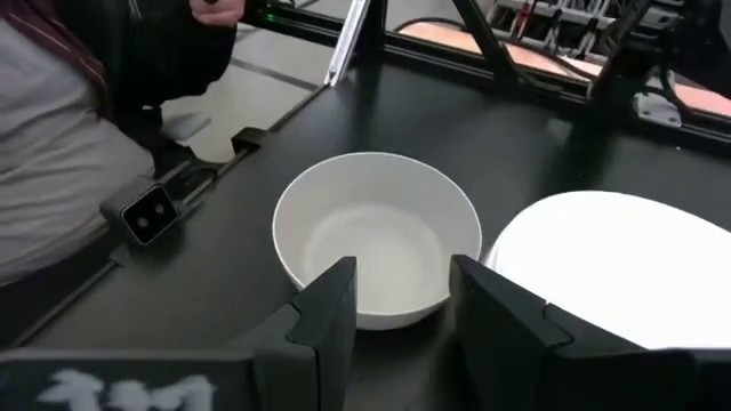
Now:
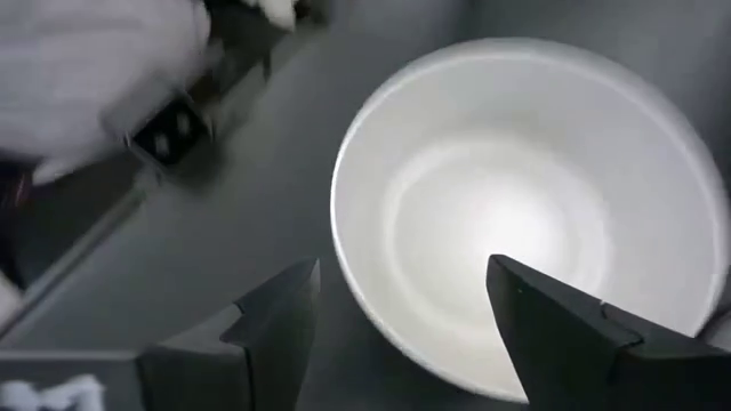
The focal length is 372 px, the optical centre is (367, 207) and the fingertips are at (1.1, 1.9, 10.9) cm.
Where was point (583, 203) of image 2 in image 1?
[425, 239]
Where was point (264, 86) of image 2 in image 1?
[213, 188]
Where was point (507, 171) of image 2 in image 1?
[382, 225]
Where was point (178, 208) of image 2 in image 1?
[149, 271]
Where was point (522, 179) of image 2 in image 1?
[391, 229]
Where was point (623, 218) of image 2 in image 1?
[446, 242]
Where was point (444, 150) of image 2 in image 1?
[342, 214]
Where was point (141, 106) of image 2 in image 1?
[131, 193]
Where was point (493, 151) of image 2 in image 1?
[372, 213]
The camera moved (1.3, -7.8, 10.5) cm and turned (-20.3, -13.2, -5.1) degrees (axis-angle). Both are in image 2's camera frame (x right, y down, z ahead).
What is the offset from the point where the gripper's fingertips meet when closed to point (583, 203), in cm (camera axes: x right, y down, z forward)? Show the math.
Same point in image 1: (425, 239)
Lens distortion: small
Without the rotation = (425, 239) rotated by (20.3, 13.2, 5.1) degrees = (525, 112)
Disparity in y = 112 - 203 = -91 px
Pixels from centre = 112 - 207 = -95 px
Depth = (focal length * move down - pixels from centre * move ahead) / disparity = (372 * (-7.8) - (-95) * 10.5) / (-91) = (-2901.6 - (-997.5)) / (-91) = -1904.1 / (-91) = 20.9 cm
Right of the camera = (x - centre x) * depth / focal length = (583 - 367) * 20.9 / 372 = 12.1 cm
Down from the camera = (y - centre y) * depth / focal length = (203 - 207) * 20.9 / 372 = -0.2 cm
Offset = (right, down, depth) - fingertips = (12.1, -0.2, 20.9) - (1.1, 1.9, 10.9) = (11.0, -2.1, 10.0) cm
Would the fingertips close on that exact spot? no
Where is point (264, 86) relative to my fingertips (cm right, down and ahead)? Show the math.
Same point in image 1: (213, 188)
Lens distortion: small
Without the rotation = (213, 188) rotated by (20.3, 13.2, 5.1) degrees = (306, 43)
Disparity in y = 43 - 86 = -43 px
Pixels from centre = 43 - 207 = -164 px
Depth = (focal length * move down - pixels from centre * move ahead) / disparity = (372 * (-7.8) - (-164) * 10.5) / (-43) = (-2901.6 - (-1722)) / (-43) = -1179.6 / (-43) = 27.4 cm
Right of the camera = (x - centre x) * depth / focal length = (264 - 367) * 27.4 / 372 = -7.6 cm
Down from the camera = (y - centre y) * depth / focal length = (86 - 207) * 27.4 / 372 = -8.9 cm
Offset = (right, down, depth) - fingertips = (-7.6, -8.9, 27.4) - (1.1, 1.9, 10.9) = (-8.7, -10.8, 16.5) cm
Would the fingertips close on that exact spot? no
